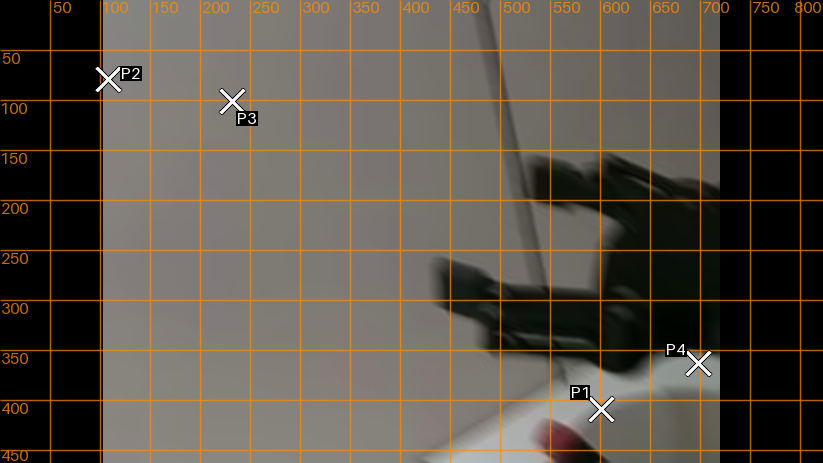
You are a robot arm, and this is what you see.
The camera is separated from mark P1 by forty-one centimetres.
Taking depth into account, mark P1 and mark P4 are twenty-seven centimetres apart.
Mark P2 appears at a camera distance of forty-five centimetres.
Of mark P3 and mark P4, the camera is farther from mark P4.
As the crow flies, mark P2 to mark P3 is seven centimetres.
